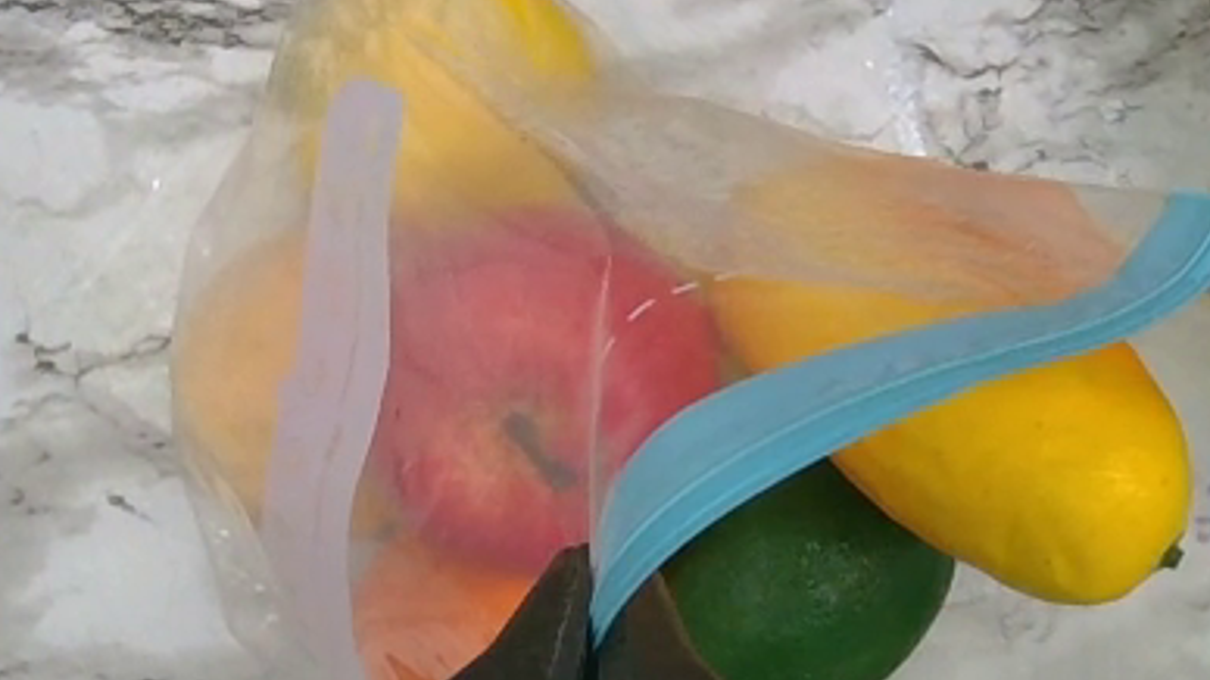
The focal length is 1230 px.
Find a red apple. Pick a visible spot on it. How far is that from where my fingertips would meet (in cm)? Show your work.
Where the fingertips would meet: pixel (606, 576), depth ≈ 14.9 cm
Red apple: pixel (544, 341), depth ≈ 24.3 cm
Forward = object depth − fingertip depth = 24.3 − 14.9 = 9.4 cm
Right of the fingertips ≈ -1.7 cm
Down from the fingertips ≈ -3.4 cm
Distance = √(forward² + right² + down²) = √(9.4² + (-1.7)² + (-3.4)²) = 10.1 cm
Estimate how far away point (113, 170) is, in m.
0.351
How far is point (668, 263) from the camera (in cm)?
24.3
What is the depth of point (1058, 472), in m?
0.197
